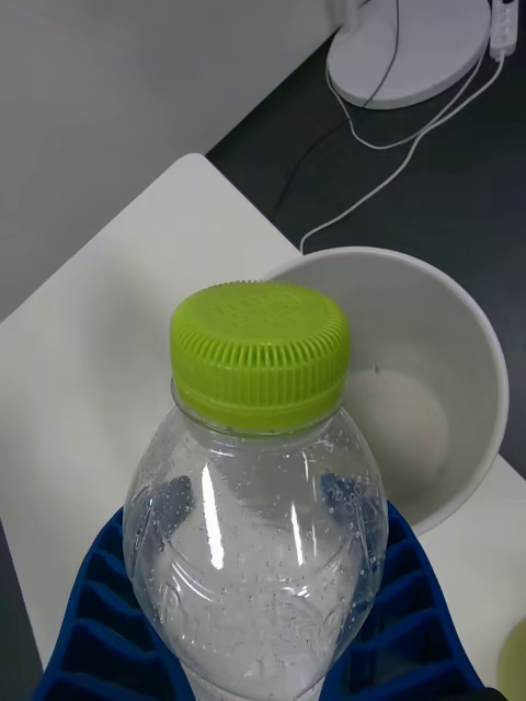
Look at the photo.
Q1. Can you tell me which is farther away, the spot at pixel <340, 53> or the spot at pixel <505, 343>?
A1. The spot at pixel <340, 53> is the farther one.

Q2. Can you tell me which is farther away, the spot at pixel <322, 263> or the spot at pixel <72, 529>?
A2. The spot at pixel <72, 529> is the farther one.

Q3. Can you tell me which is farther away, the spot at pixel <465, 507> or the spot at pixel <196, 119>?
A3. The spot at pixel <196, 119> is the farther one.

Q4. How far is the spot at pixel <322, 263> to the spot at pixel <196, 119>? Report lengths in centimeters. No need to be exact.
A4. About 164 cm apart.

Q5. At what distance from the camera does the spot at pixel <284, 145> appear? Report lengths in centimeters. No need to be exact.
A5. It's roughly 172 cm from the lens.

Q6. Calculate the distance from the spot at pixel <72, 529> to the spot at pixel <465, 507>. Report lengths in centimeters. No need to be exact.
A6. Close to 51 cm.

